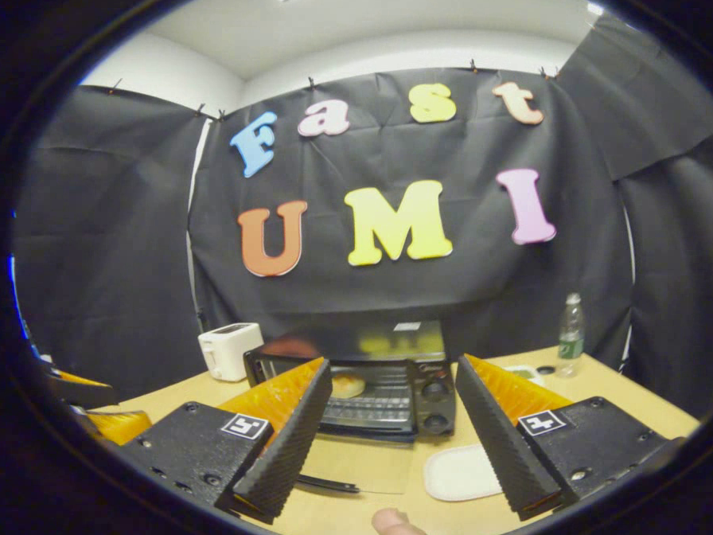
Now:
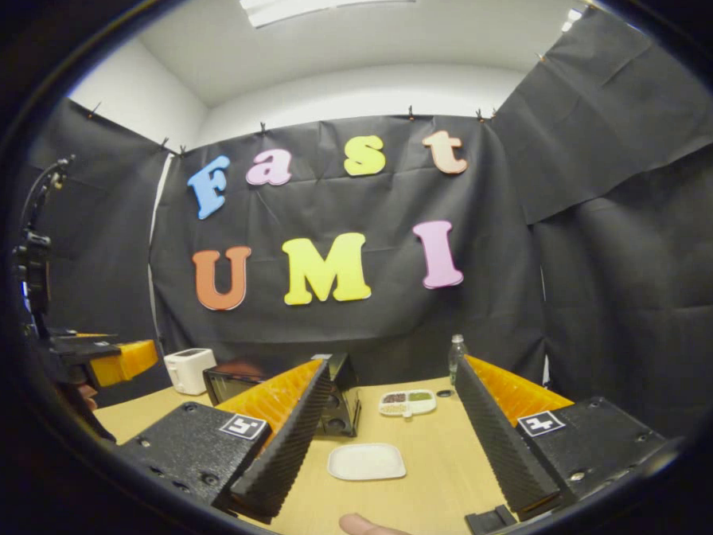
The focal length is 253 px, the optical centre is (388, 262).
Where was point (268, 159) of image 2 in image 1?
[321, 110]
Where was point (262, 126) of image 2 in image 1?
[310, 81]
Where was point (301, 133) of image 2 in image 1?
[356, 84]
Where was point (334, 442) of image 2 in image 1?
[429, 445]
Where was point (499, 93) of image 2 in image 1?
[559, 54]
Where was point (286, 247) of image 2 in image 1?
[349, 198]
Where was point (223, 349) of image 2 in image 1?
[272, 323]
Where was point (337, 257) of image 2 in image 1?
[411, 208]
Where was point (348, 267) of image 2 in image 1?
[424, 219]
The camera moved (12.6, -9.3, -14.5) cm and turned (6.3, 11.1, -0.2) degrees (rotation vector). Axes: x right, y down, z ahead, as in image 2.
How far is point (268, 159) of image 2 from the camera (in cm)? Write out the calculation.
Match in image 1: (321, 110)
Lens distortion: too large to triangulate
Depth by eye ≈ 110.0 cm
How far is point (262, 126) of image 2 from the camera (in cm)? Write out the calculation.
Match in image 1: (310, 81)
Lens distortion: too large to triangulate
Depth by eye ≈ 110.7 cm
